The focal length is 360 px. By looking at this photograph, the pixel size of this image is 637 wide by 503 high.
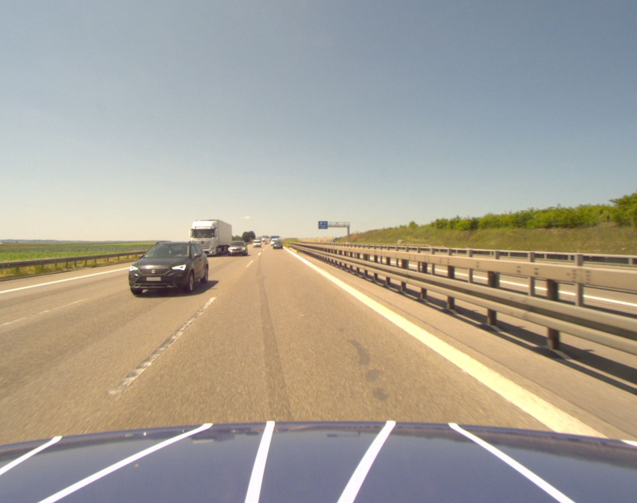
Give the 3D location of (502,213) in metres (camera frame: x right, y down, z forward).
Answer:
(25.91, -5.52, 55.74)

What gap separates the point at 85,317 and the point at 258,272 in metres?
10.5

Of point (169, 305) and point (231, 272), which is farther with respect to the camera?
point (231, 272)

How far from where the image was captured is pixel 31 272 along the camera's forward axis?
16995 millimetres

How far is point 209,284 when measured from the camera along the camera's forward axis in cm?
1332

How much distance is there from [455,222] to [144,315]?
6851 cm

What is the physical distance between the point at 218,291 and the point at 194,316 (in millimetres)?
3755

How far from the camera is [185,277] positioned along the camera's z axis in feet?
32.6

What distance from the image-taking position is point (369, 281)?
46.0ft

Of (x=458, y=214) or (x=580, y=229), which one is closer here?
(x=580, y=229)

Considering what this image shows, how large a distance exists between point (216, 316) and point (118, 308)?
3.10 metres

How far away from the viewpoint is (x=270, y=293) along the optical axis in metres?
11.1

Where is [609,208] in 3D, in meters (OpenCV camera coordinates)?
(26.66, -4.09, 37.42)

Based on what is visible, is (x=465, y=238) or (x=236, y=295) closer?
(x=236, y=295)

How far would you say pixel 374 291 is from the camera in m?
11.2

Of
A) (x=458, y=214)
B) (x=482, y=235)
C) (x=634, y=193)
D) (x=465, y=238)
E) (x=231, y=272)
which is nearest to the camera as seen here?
(x=231, y=272)

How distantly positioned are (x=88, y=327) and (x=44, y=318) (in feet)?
6.09

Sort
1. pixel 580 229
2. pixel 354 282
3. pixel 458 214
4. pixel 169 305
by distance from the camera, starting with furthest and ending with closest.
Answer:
pixel 458 214 → pixel 580 229 → pixel 354 282 → pixel 169 305

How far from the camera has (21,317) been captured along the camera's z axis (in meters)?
7.60

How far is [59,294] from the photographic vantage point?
1100cm

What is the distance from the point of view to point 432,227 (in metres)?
78.7

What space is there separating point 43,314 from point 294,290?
702cm

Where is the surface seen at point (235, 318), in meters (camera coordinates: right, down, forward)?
(-1.88, 1.46, 7.63)
